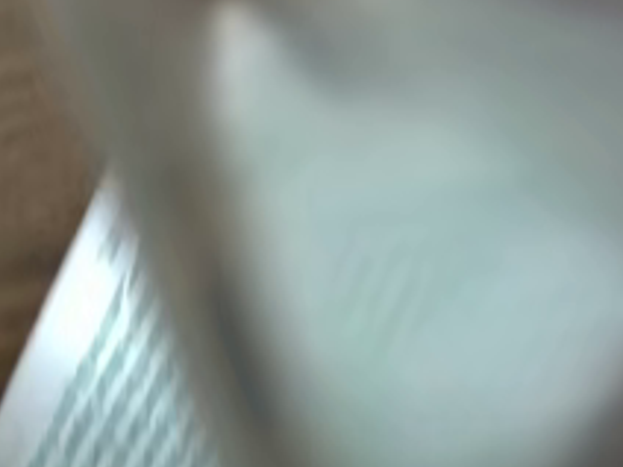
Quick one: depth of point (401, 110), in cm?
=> The depth is 11.3 cm.
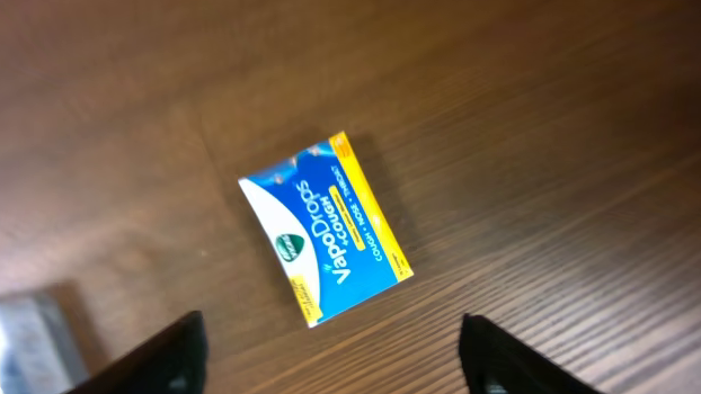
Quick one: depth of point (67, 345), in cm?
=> The depth is 26.2 cm.
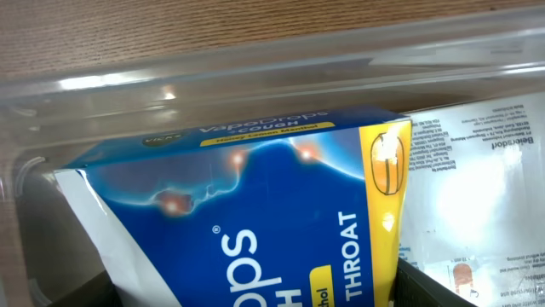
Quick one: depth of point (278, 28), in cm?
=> The depth is 15.3 cm.
